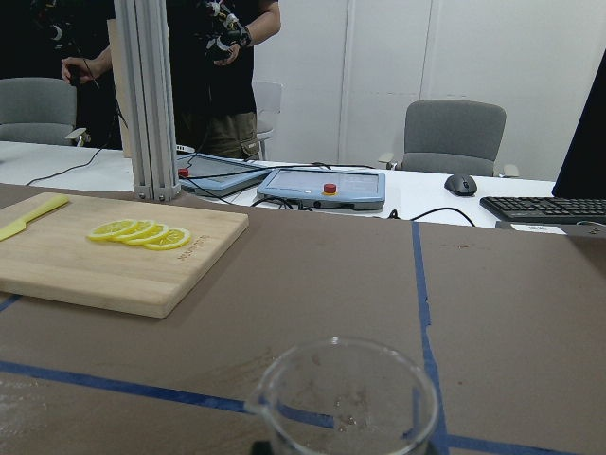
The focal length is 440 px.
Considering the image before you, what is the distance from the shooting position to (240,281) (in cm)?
47.1

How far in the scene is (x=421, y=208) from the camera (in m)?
1.007

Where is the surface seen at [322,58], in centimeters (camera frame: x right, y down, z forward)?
(9.9, -90.7, 236.9)

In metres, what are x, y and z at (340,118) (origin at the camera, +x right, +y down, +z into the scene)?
(0.205, -0.610, 2.474)

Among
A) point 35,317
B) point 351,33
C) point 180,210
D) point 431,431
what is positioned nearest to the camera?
point 431,431

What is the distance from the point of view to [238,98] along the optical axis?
1.631 meters

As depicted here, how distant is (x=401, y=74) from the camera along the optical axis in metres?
2.342

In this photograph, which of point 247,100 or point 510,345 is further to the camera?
point 247,100

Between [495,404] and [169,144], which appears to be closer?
[495,404]

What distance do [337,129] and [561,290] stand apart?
83.60 inches

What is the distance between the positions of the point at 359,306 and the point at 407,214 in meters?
0.568

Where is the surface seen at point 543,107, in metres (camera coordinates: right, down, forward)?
(1.264, -0.624, 2.303)

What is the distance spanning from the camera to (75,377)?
0.330 metres

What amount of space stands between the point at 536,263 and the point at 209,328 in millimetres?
398

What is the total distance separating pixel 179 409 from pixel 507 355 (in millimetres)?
267

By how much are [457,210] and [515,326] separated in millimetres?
609

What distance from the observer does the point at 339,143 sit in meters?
2.531

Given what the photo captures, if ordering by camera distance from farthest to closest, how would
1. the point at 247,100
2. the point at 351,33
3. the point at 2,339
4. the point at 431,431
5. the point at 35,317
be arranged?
the point at 351,33 > the point at 247,100 > the point at 35,317 > the point at 2,339 > the point at 431,431

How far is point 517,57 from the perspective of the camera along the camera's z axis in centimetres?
223.3

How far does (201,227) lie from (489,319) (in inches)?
13.76

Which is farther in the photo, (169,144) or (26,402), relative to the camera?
(169,144)

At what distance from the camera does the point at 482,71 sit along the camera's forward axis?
2.281 metres

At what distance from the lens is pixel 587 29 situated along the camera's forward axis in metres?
2.143
